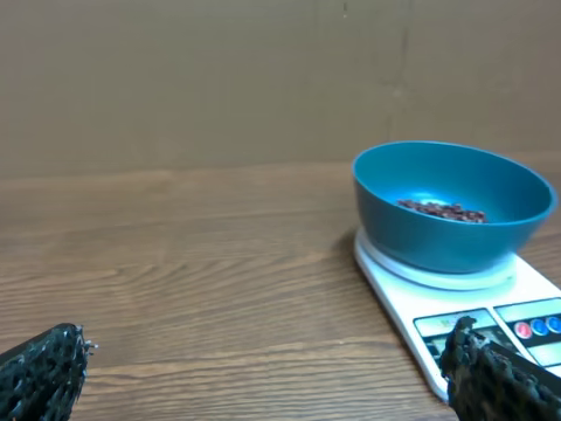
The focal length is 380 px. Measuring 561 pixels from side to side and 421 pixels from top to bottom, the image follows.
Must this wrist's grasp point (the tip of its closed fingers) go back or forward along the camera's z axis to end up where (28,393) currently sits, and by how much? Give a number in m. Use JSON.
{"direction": "back", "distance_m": 0.021}

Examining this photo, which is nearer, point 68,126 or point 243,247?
point 243,247

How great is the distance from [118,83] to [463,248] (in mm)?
484

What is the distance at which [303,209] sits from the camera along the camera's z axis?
1.614 feet

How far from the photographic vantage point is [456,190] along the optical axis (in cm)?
41.3

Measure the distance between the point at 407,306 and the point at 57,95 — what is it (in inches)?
20.66

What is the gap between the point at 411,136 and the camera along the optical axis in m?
0.649

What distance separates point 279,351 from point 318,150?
1.314ft

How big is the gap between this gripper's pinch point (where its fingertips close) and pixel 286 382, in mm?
200

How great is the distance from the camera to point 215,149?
600 millimetres

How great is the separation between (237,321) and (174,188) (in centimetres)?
27.3

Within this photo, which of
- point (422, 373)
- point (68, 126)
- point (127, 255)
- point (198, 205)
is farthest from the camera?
point (68, 126)

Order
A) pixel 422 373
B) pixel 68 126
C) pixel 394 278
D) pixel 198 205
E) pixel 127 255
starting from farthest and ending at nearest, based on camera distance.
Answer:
pixel 68 126
pixel 198 205
pixel 127 255
pixel 394 278
pixel 422 373

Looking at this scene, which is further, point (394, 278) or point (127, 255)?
point (127, 255)

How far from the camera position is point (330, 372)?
28.2 centimetres

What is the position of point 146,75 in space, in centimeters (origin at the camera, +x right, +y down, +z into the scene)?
(-18.9, -19.0, 52.9)

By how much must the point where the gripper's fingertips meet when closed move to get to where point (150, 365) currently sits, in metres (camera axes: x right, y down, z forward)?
(-0.095, 0.083, 0.188)

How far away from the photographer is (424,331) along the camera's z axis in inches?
11.49

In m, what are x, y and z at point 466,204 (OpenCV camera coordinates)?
(0.198, -0.007, 0.407)

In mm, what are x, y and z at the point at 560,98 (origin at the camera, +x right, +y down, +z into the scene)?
(482, -193, 661)

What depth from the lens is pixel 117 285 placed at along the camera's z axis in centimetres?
35.9

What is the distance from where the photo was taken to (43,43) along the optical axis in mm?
488

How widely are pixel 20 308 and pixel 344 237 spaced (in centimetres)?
32.8

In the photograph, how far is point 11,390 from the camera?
6.9 cm

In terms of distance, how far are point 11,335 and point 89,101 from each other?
0.349 meters

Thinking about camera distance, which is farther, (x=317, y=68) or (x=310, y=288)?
(x=317, y=68)

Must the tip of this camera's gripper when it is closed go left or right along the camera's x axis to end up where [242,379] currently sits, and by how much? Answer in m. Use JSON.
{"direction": "left", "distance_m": 0.024}
